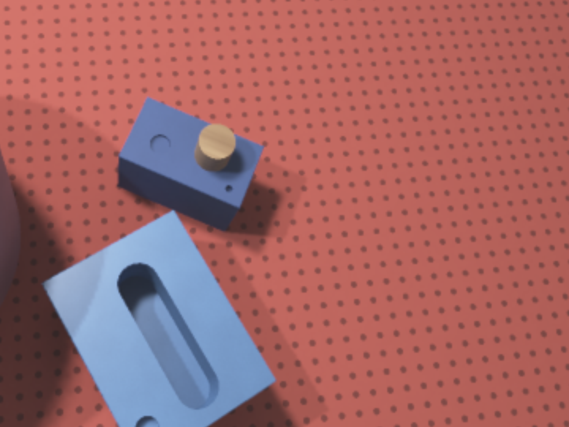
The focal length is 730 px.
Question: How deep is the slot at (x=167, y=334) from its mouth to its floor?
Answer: 4.1 centimeters

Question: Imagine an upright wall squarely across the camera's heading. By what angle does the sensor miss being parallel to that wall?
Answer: 70 degrees

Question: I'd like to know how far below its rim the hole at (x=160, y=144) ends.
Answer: 0.3 centimeters

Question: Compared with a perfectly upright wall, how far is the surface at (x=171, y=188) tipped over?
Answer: 0 degrees

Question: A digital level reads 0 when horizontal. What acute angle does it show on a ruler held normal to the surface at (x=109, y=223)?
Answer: 90 degrees

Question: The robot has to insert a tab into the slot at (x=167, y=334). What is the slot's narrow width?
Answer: 2.4 centimeters

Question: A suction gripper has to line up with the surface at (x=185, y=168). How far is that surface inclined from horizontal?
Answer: 0 degrees

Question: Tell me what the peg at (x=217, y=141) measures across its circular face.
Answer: 2.2 centimeters

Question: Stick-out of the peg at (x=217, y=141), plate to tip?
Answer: 2.4 centimeters

